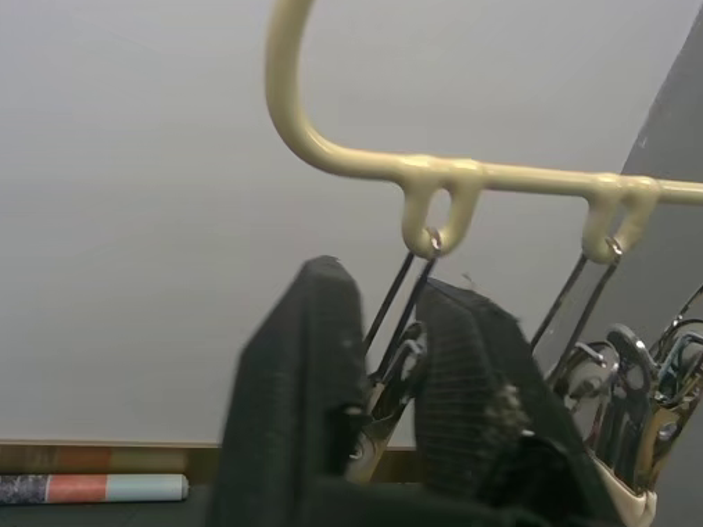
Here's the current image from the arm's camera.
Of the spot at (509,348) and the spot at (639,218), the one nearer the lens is the spot at (509,348).
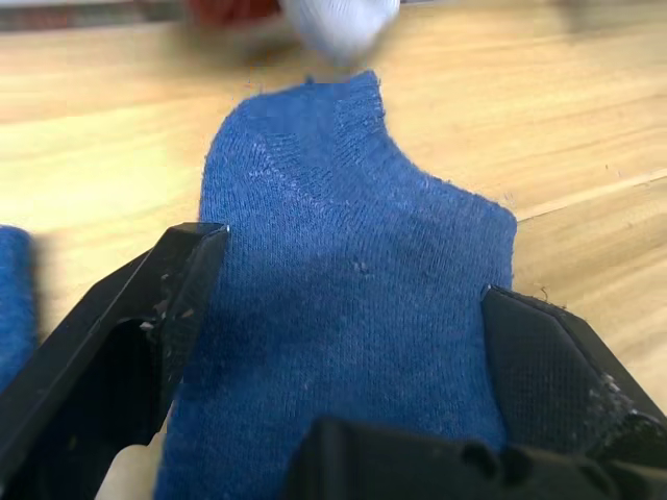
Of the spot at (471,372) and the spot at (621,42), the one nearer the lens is the spot at (471,372).
